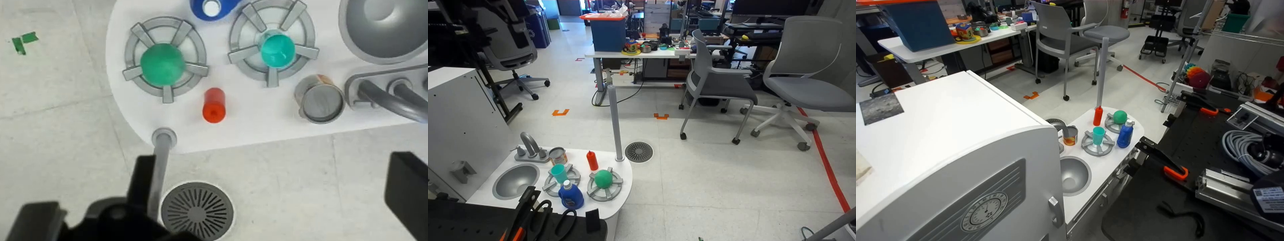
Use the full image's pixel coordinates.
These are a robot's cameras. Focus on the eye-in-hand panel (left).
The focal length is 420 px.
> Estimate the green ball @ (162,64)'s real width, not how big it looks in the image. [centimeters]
6.6 cm
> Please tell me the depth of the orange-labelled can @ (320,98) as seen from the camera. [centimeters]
64.0 cm
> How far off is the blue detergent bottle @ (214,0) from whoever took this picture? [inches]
21.6 in
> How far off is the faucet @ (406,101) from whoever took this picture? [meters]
0.587 m
